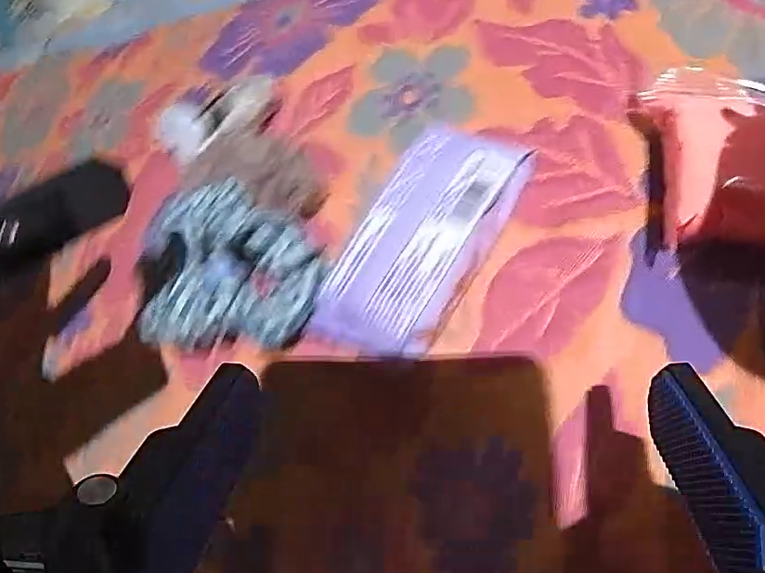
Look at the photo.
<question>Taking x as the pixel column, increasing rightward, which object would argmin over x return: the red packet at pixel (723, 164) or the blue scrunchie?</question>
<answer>the blue scrunchie</answer>
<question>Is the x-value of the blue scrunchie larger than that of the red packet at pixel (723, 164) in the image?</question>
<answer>no</answer>
